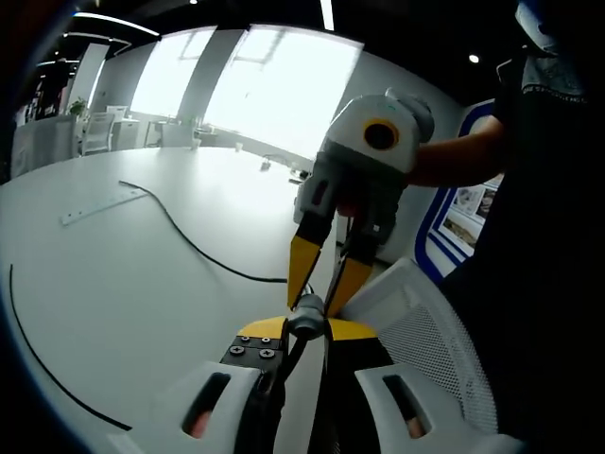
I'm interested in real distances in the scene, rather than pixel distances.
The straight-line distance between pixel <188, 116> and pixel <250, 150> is 1.49 meters.
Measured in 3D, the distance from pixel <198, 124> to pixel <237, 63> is 1.20 meters.
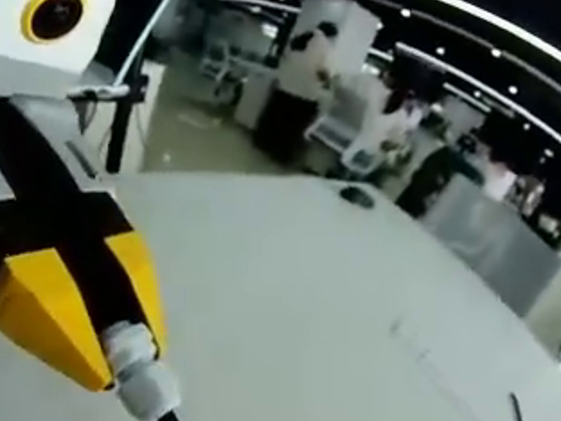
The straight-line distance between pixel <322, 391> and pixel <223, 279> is 0.18 meters.
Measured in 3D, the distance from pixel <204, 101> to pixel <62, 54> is 4.76 meters.
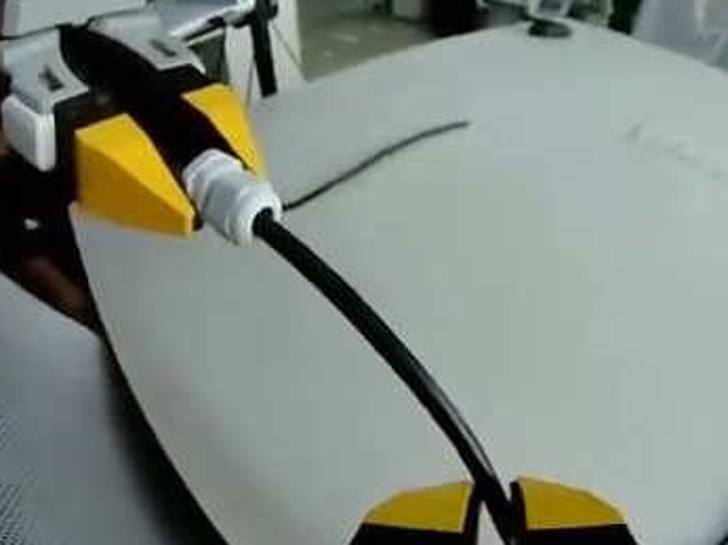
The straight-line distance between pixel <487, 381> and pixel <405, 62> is 0.62 meters.
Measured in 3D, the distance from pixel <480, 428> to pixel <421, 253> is 0.15 meters.
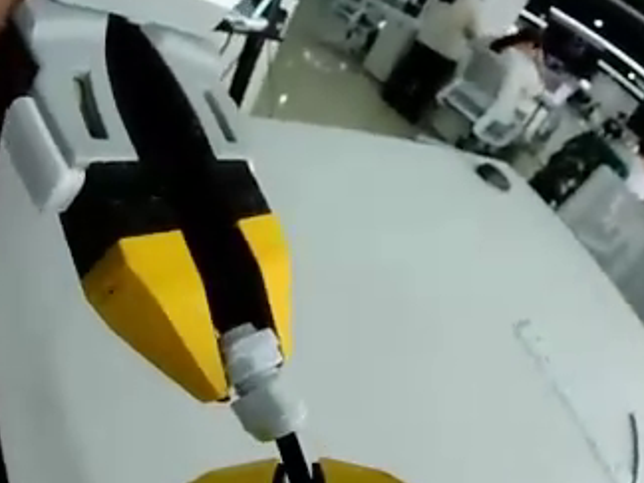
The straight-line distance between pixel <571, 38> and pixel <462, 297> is 3.71 meters.
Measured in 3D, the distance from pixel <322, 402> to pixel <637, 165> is 2.74 meters.
